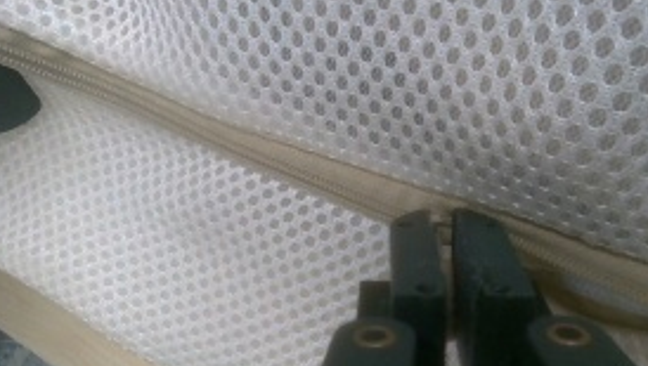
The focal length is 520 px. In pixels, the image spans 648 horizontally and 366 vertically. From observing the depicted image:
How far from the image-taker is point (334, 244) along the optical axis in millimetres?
116

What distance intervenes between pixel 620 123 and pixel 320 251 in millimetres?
69

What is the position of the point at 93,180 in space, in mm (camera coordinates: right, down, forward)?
(-67, 0, 163)

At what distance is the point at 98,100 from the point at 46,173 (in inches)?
1.28

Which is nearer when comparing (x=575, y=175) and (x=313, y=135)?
(x=575, y=175)

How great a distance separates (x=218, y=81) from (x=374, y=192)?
0.179ft

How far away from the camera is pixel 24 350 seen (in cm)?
31.8

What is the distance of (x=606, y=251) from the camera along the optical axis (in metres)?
0.089

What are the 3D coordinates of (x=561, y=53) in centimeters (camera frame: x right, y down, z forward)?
(4.6, -2.5, 9.7)

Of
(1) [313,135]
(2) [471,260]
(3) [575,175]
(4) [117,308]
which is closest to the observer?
(2) [471,260]

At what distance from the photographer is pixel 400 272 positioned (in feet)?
0.261

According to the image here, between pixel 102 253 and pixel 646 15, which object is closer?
pixel 646 15

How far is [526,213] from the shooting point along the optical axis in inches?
3.57

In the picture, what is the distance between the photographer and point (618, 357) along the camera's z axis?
0.193 ft

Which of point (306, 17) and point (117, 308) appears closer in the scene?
point (306, 17)

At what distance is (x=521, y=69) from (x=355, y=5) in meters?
0.039

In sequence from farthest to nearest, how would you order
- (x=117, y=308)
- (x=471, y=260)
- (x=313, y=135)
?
(x=117, y=308), (x=313, y=135), (x=471, y=260)

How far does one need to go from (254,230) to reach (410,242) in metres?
0.051

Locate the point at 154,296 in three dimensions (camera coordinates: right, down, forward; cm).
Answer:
(-4.9, 3.4, 15.8)

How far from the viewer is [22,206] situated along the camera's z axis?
17.0cm

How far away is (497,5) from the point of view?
0.329 feet

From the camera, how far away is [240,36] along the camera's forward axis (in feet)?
0.423

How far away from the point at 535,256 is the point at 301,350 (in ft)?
0.218
